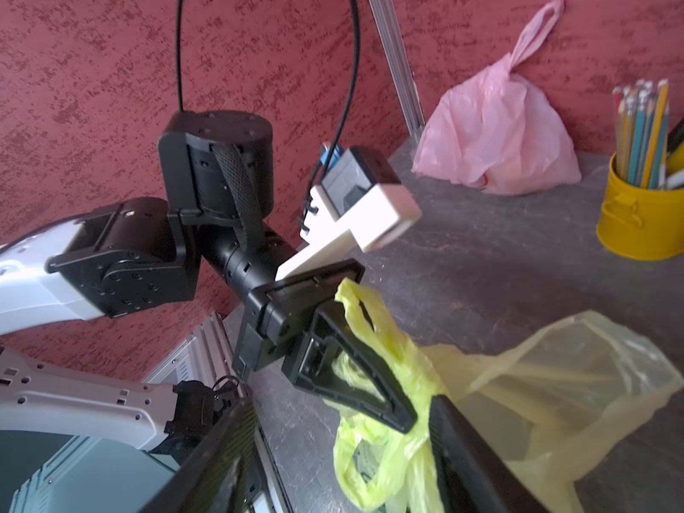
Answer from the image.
- the surface at <514, 124> compared to the surface at <666, 301>, nearer: The surface at <666, 301>
- camera proximity the surface at <552, 271> vs the surface at <401, 413>: The surface at <401, 413>
- camera-to-surface at <297, 112> distance: 63.8 centimetres
- distance camera to the surface at <90, 370>: 62.2 centimetres
- the surface at <487, 313> range from camera: 43.1 centimetres
